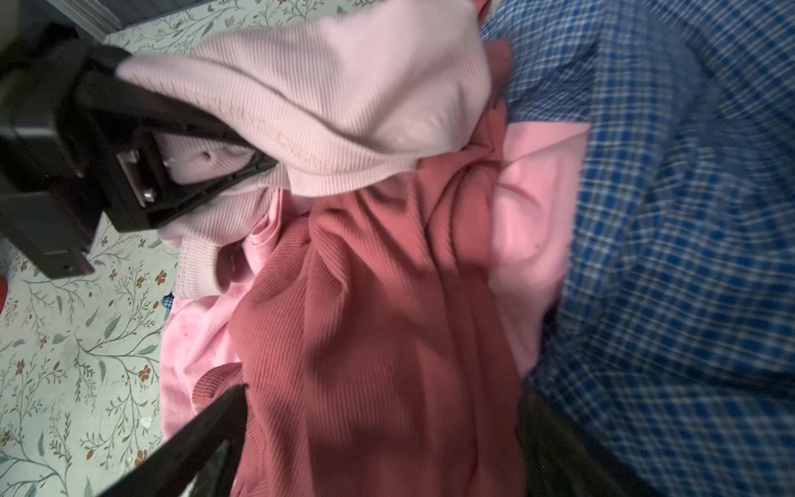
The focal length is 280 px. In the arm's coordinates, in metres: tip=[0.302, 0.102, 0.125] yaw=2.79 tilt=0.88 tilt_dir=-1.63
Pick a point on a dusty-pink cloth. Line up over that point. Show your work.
Dusty-pink cloth: pixel (545, 147)
Spot straight below the gripper: (382, 400)
Offset right in the image ≈ 0.075 m
Offset up in the image ≈ 0.102 m
Image right, in the arm's axes = (cos(yaw), sin(yaw)) = (cos(2.79), sin(2.79)) = (-0.939, 0.344)
Image up, in the arm's axes = (-sin(yaw), cos(yaw)) = (-0.344, -0.939)
Move = offset right × image right + offset up × image up = 0.075 × (-0.939, 0.344) + 0.102 × (-0.344, -0.939) = (-0.106, -0.070) m
Target = tip + move = (0.302, 0.102) + (-0.106, -0.070) = (0.196, 0.032) m
Distance to move = √((-0.106)² + (-0.070)²) = 0.127 m
Lined up before the move (within 0.02 m)? 0.127 ≥ 0.02, so no
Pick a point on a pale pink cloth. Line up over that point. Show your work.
Pale pink cloth: pixel (352, 94)
Spot straight below the gripper: (382, 400)
Offset right in the image ≈ -0.003 m
Offset up in the image ≈ 0.107 m
Image right, in the arm's axes = (cos(yaw), sin(yaw)) = (cos(2.79), sin(2.79)) = (-0.939, 0.344)
Image up, in the arm's axes = (-sin(yaw), cos(yaw)) = (-0.344, -0.939)
Move = offset right × image right + offset up × image up = -0.003 × (-0.939, 0.344) + 0.107 × (-0.344, -0.939) = (-0.034, -0.102) m
Target = tip + move = (0.302, 0.102) + (-0.034, -0.102) = (0.268, 0.000) m
Distance to move = √((-0.034)² + (-0.102)²) = 0.108 m
Lined up before the move (within 0.02 m)? 0.108 ≥ 0.02, so no
